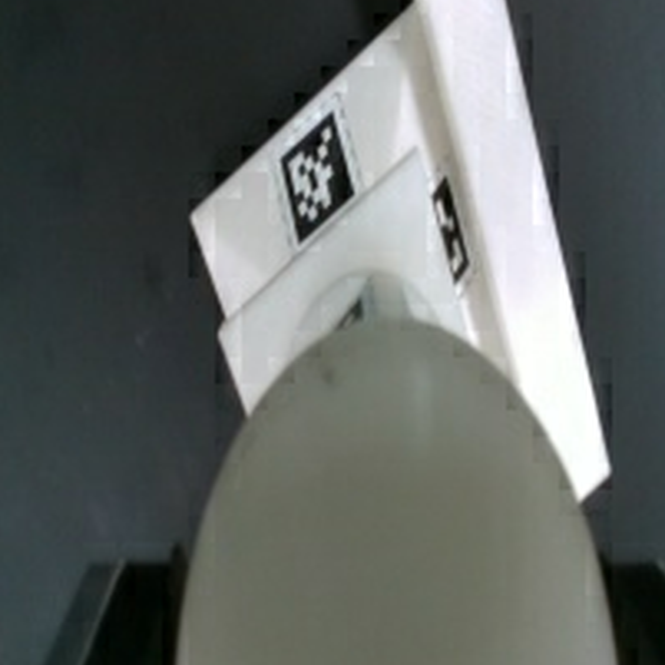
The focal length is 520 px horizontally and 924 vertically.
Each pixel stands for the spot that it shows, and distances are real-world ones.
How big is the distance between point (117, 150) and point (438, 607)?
163 millimetres

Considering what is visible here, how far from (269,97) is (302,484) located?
0.13m

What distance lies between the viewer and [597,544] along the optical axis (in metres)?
0.21

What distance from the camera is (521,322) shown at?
16.5 cm

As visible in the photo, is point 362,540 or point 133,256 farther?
point 133,256

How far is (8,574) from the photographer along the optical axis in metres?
0.22

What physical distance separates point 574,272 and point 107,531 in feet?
0.63

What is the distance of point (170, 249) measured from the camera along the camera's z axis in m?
0.19

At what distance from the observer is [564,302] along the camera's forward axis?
6.44 inches

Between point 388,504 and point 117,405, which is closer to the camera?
point 388,504

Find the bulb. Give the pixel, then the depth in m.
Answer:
[382, 491], 0.067 m

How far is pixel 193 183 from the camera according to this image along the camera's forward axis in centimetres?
19.0

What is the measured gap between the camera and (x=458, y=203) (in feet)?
0.58

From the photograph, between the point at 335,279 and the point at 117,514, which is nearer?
the point at 335,279

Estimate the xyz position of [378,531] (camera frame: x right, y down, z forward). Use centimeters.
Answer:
(0.6, 1.4, 6.6)

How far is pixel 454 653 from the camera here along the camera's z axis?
63 millimetres

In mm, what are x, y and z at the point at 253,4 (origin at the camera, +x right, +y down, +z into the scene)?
(-27, -63, 178)

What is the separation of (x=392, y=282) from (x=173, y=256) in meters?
0.10
